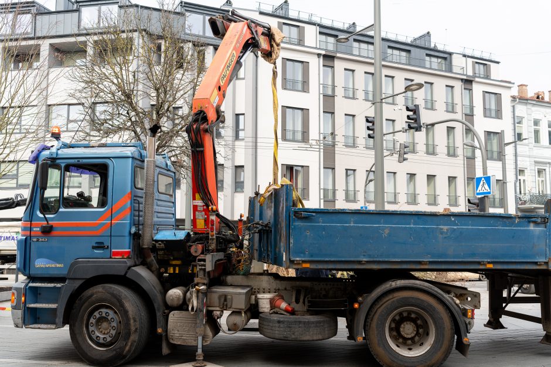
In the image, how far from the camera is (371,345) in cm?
659

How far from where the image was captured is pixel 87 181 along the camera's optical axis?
285 inches

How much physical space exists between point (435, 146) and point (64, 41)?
25.7 meters

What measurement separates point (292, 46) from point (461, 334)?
27.2 meters

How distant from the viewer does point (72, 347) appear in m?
8.08

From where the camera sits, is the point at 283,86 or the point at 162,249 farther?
the point at 283,86

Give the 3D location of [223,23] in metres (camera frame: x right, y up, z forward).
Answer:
(-0.95, 2.89, 8.96)

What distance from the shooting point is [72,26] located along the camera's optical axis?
29078 mm

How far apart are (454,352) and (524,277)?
161 centimetres

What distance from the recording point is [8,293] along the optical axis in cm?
1498

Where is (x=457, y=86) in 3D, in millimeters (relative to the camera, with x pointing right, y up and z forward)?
(13862, 7411, 37781)

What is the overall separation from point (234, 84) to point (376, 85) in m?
17.4

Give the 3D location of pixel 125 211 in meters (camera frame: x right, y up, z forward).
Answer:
(-2.16, -0.40, 7.11)

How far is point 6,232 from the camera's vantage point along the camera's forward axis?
2569 cm

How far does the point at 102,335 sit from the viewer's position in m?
6.84

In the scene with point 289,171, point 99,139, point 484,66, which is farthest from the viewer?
point 484,66

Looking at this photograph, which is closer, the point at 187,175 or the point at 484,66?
the point at 187,175

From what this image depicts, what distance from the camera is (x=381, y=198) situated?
13102 mm

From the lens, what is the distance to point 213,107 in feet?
25.3

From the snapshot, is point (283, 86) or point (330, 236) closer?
point (330, 236)

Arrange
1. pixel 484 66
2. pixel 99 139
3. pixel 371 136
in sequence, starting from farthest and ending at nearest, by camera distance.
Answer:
pixel 484 66
pixel 99 139
pixel 371 136

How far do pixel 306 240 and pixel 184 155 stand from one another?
569 inches

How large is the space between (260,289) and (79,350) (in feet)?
8.59
